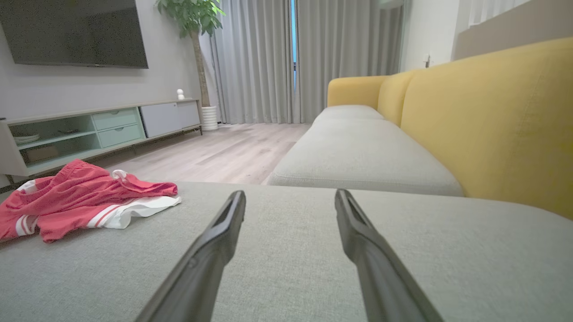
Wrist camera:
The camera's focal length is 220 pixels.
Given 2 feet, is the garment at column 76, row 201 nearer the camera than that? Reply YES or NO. YES
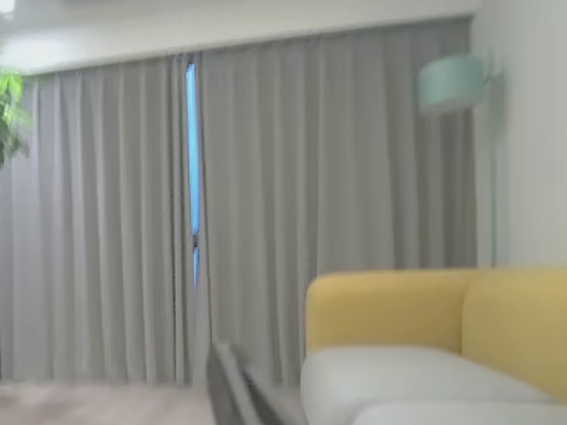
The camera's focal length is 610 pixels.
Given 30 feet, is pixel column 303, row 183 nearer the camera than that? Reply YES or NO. YES
